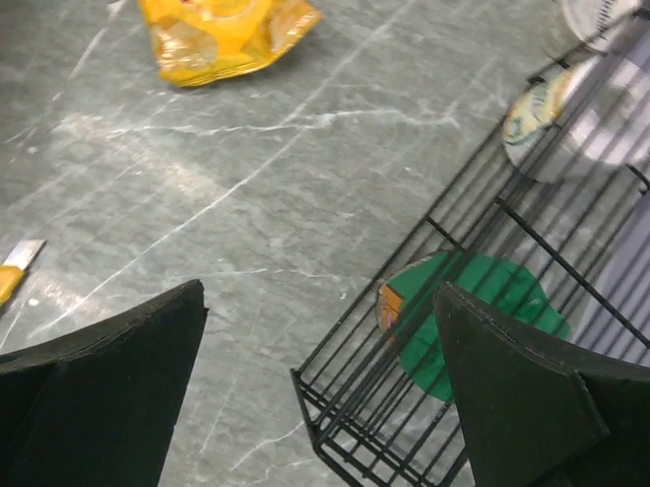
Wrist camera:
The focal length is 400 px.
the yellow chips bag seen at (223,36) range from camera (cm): 38
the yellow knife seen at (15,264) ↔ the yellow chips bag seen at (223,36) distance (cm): 29
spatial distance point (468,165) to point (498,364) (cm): 38
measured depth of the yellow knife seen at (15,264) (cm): 36
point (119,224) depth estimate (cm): 38
